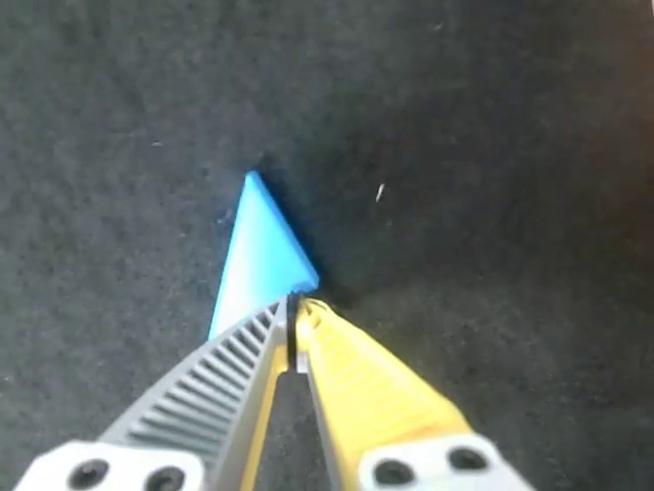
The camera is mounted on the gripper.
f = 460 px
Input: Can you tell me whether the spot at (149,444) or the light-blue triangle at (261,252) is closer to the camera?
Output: The spot at (149,444)
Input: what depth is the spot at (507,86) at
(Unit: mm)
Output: 108 millimeters
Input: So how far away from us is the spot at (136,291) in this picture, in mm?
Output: 132 millimeters
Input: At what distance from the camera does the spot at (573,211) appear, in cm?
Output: 11.7 centimeters
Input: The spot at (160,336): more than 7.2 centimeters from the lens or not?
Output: Yes
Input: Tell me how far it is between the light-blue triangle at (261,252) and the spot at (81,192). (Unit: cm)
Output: 5.1 centimeters
